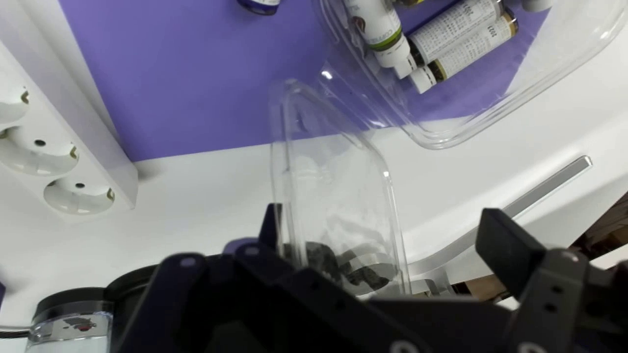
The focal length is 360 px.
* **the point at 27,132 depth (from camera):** 21.2 cm.
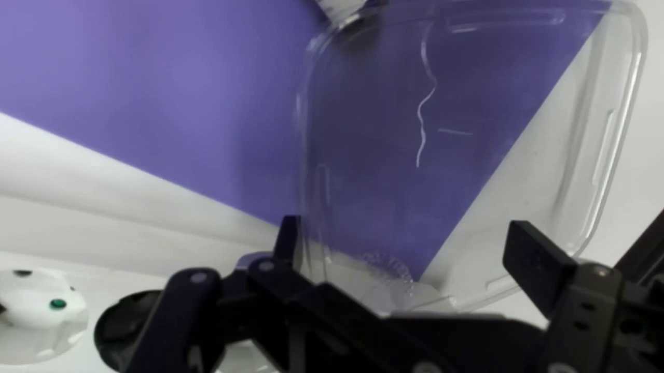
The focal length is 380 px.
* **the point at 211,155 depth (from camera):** 16.7 cm.
